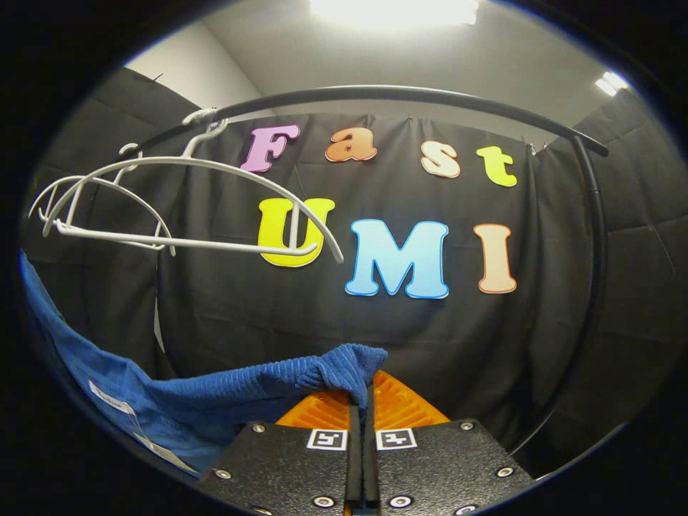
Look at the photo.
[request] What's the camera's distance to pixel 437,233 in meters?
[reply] approximately 0.754 meters
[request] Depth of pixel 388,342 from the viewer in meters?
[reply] approximately 0.694 meters
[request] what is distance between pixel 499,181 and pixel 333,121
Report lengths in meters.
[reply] approximately 0.820 meters
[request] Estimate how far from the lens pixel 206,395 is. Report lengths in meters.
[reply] approximately 0.116 meters
